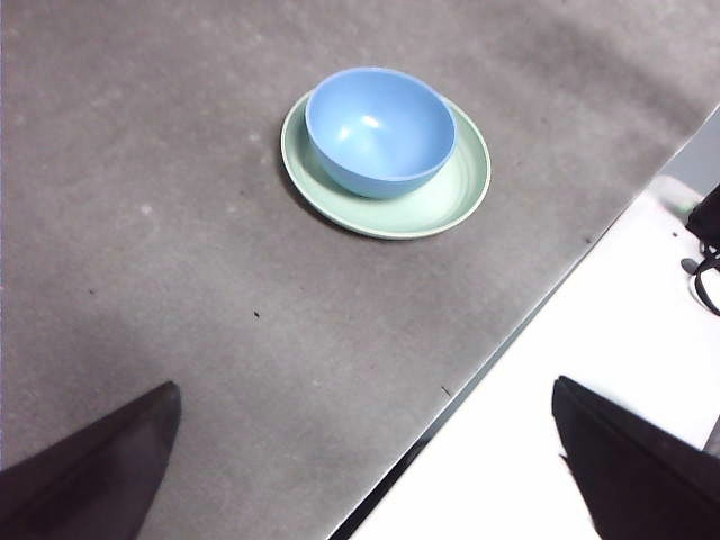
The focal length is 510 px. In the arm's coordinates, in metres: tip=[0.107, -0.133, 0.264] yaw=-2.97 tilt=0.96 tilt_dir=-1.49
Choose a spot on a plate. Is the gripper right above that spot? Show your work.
Plate: at (455, 191)
Where the gripper would land: (323, 534)
Gap right in the image: about 0.116 m
Gap up in the image: about 0.298 m
Image right, in the arm's axes = (cos(yaw), sin(yaw)) = (cos(-2.97), sin(-2.97)) = (-0.985, -0.171)
Image up, in the arm's axes = (-sin(yaw), cos(yaw)) = (0.171, -0.985)
Move = gap right * image right + gap up * image up = 0.116 * (-0.985, -0.171) + 0.298 * (0.171, -0.985) = (-0.063, -0.313) m
Target = tip + move = (0.107, -0.133) + (-0.063, -0.313) = (0.044, -0.446) m
Distance to move = sqrt((-0.063)^2 + (-0.313)^2) = 0.319 m
Lined up (within 0.02 m)? 0.319 >= 0.02, so no
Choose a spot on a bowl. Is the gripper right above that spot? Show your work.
Bowl: at (381, 129)
Where the gripper would land: (323, 534)
Gap right in the image: about 0.042 m
Gap up in the image: about 0.357 m
Image right, in the arm's axes = (cos(yaw), sin(yaw)) = (cos(-2.97), sin(-2.97)) = (-0.985, -0.171)
Image up, in the arm's axes = (-sin(yaw), cos(yaw)) = (0.171, -0.985)
Move = gap right * image right + gap up * image up = 0.042 * (-0.985, -0.171) + 0.357 * (0.171, -0.985) = (0.020, -0.359) m
Target = tip + move = (0.107, -0.133) + (0.020, -0.359) = (0.127, -0.492) m
Distance to move = sqrt(0.020^2 + (-0.359)^2) = 0.360 m
Lined up (within 0.02 m)? 0.360 >= 0.02, so no
